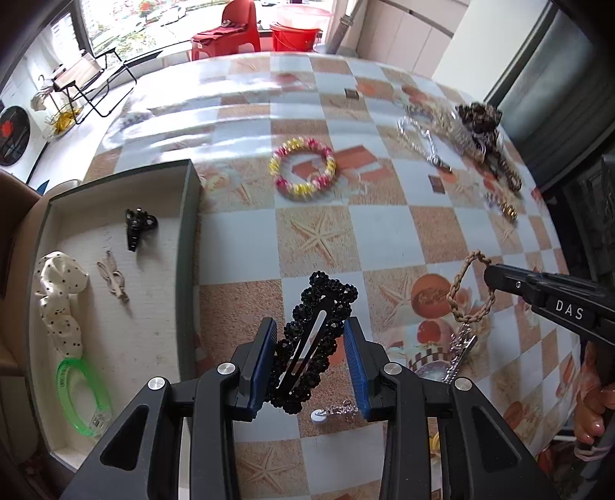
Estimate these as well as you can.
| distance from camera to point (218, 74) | 0.265 m. |
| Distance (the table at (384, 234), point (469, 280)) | 0.108 m. |
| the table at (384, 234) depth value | 0.209 m. |
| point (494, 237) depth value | 0.232 m. |
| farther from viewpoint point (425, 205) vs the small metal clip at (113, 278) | Point (425, 205). |
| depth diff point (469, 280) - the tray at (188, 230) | 0.039 m. |
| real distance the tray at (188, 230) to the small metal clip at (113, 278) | 0.088 m. |
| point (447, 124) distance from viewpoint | 0.264 m. |
